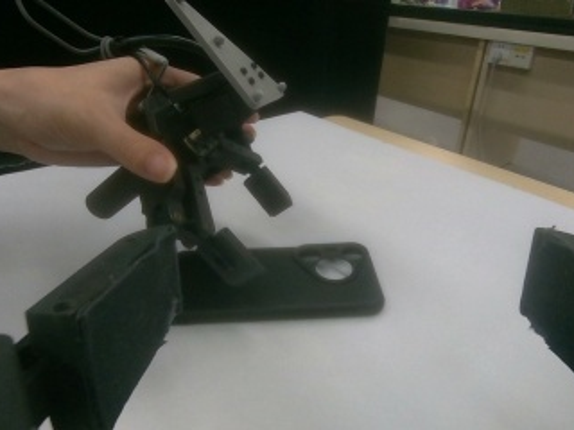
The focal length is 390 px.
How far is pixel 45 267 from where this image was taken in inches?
12.77

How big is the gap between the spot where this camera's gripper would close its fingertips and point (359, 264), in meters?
0.21

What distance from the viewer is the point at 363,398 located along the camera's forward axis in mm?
218

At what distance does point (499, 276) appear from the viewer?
1.004ft

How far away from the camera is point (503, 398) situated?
214mm

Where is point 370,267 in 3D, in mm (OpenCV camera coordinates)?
(67, 42, 307)

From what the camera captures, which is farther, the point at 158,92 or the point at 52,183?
the point at 52,183

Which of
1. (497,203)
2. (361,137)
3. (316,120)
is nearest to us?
(497,203)

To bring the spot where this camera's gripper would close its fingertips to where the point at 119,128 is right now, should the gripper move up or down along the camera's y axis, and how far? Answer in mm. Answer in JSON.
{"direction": "up", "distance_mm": 56}

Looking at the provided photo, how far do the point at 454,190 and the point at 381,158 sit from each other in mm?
115

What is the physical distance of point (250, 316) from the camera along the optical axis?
27.2 cm

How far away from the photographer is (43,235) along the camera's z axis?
36.4 cm

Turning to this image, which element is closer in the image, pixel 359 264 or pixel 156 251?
pixel 156 251

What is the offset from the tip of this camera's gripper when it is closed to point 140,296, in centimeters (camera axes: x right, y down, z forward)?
(-4.5, 0.7, -3.4)

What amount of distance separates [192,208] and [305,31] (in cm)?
149.1

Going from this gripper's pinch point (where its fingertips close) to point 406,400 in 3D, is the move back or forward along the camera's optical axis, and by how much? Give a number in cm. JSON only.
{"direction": "forward", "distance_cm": 10.4}

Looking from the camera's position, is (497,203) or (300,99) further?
(300,99)

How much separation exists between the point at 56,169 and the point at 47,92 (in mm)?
296

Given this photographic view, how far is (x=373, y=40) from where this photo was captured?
4.580ft

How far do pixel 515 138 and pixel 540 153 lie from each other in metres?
0.12

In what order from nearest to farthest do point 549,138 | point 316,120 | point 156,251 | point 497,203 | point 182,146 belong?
point 156,251
point 182,146
point 497,203
point 316,120
point 549,138

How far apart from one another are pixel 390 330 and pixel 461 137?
1710mm

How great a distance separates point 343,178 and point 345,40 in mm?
1212

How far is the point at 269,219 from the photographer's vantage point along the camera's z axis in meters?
0.39

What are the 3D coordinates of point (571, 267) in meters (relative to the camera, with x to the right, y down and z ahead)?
(0.060, 0.011, 0.077)

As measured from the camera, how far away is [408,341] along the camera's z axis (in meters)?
0.25

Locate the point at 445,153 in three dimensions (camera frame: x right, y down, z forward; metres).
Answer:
(0.245, -0.096, 0.585)
